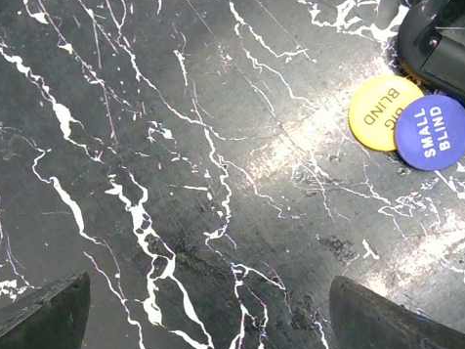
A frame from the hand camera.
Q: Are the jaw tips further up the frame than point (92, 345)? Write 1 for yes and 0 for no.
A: 1
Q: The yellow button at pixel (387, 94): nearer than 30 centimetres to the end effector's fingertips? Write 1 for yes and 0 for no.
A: 1
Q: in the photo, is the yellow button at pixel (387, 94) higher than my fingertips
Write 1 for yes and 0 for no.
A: 1
